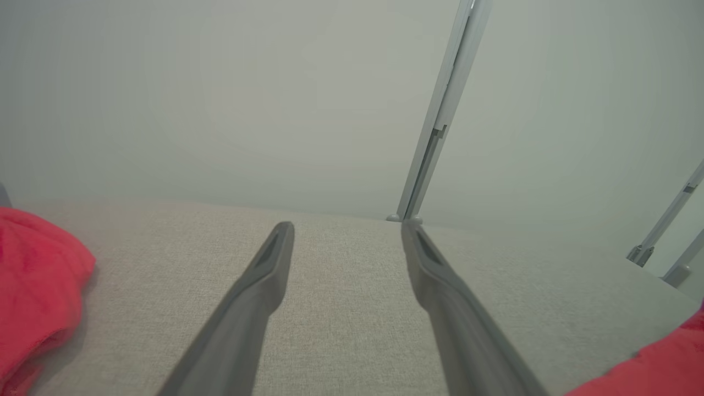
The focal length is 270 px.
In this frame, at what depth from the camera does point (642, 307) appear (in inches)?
14.25

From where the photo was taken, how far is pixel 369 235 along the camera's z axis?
0.38 meters

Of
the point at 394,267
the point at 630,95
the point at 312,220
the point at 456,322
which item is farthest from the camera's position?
the point at 630,95

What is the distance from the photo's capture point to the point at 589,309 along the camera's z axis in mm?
312

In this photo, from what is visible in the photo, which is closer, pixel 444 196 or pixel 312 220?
pixel 312 220

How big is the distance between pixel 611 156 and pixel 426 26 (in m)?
0.67

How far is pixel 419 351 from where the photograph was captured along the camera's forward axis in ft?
0.71

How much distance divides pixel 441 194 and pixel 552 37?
0.44m

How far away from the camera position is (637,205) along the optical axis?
84.3 centimetres

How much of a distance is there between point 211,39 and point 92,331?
531 millimetres

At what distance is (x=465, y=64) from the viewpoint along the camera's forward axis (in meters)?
0.61

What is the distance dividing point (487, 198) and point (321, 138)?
504 millimetres

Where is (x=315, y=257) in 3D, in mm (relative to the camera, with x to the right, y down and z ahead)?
(-43, 54, 309)

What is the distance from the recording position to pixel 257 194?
65.4 cm

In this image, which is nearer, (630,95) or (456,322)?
(456,322)

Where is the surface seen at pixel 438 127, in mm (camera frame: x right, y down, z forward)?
(212, -207, 667)

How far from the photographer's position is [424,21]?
1.796ft

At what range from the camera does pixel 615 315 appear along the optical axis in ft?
1.05

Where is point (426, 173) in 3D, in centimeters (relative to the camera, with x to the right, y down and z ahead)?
(19.5, -9.8, 71.1)

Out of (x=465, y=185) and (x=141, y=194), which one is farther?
(x=465, y=185)

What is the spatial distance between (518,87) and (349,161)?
449 millimetres

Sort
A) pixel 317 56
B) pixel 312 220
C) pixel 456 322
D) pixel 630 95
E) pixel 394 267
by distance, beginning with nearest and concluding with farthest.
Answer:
pixel 456 322
pixel 394 267
pixel 312 220
pixel 317 56
pixel 630 95

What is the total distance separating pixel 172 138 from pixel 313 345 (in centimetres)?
56.9
